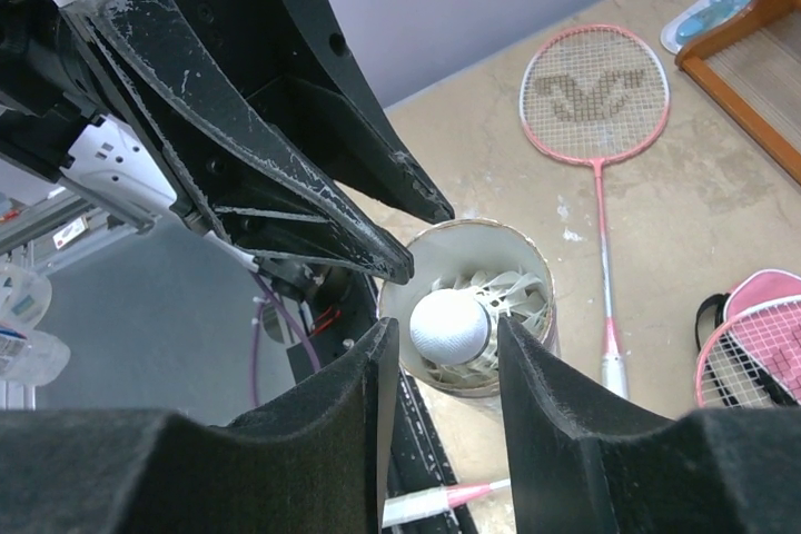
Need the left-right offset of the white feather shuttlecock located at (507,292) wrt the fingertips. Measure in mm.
23 mm right.
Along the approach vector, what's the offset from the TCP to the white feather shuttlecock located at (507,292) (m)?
About 0.030 m.
